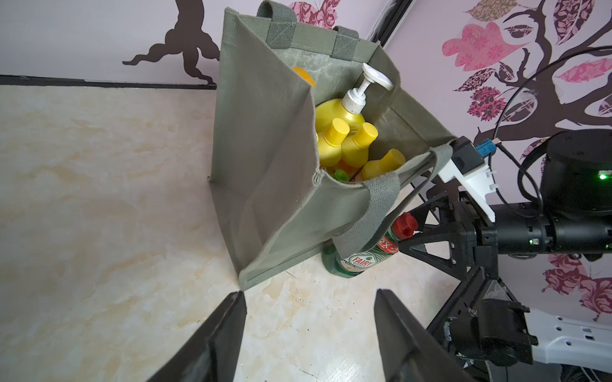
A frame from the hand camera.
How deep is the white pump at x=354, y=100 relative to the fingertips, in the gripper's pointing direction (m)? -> 0.293
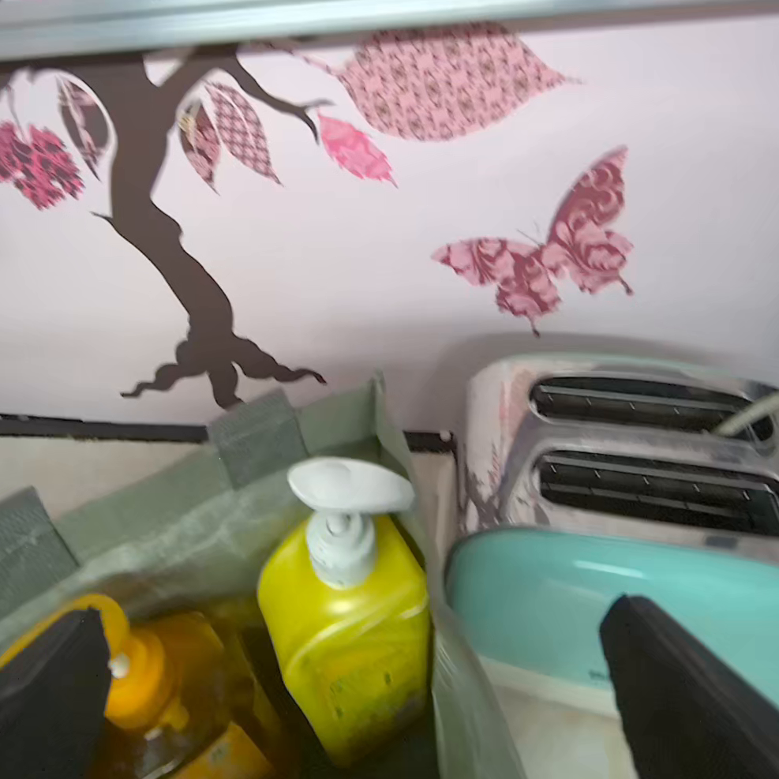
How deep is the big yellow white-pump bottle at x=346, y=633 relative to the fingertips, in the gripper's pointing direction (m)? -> 0.117
